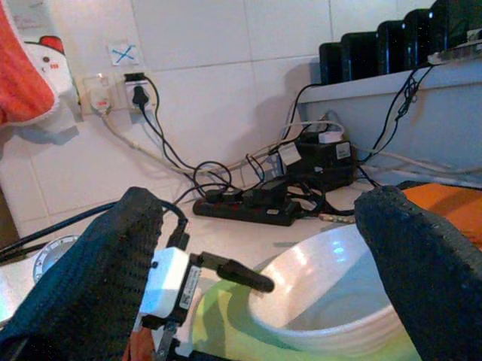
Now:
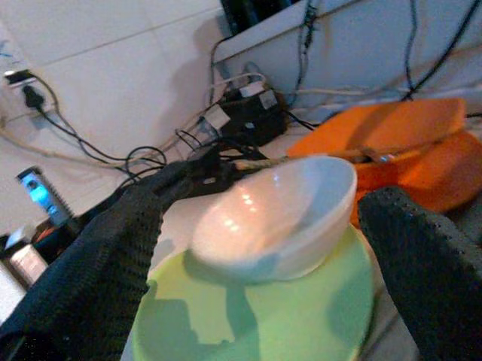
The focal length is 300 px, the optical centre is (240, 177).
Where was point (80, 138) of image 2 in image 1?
[164, 140]
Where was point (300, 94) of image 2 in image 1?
[377, 154]
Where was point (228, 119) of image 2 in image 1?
[299, 158]
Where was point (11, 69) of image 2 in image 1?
[130, 69]
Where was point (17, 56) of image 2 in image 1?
[138, 59]
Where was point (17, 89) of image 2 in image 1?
[130, 87]
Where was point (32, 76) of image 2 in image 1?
[146, 79]
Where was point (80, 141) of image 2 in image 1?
[163, 142]
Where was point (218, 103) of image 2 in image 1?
[293, 141]
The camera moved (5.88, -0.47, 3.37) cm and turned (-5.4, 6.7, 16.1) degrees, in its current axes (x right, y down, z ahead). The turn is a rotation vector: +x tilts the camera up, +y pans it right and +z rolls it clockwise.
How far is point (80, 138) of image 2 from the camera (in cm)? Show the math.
Same point in image 1: (164, 140)
Lens distortion: small
With the camera's turn undone = (164, 140) rotated by (5.4, -6.7, -16.1) degrees = (113, 138)
Disparity in x = 113 − 80 = 33 px
Pixels from centre = 113 − 240 = -127 px
Depth = (focal length × move right − pixels from centre × move ahead) / disparity = (300 × 5.88 − (-127) × 3.37) / 33 = (1764 − (-427.99)) / 33 = 2191.99 / 33 = 66.4 cm
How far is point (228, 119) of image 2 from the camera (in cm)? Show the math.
Same point in image 1: (299, 158)
Lens distortion: small
With the camera's turn undone = (299, 158) rotated by (5.4, -6.7, -16.1) degrees = (253, 119)
Disparity in x = 253 − 228 = 25 px
Pixels from centre = 253 − 240 = 13 px
Depth = (focal length × move right − pixels from centre × move ahead) / disparity = (300 × 5.88 − 13 × 3.37) / 25 = (1764 − 43.81) / 25 = 1720.19 / 25 = 68.8 cm
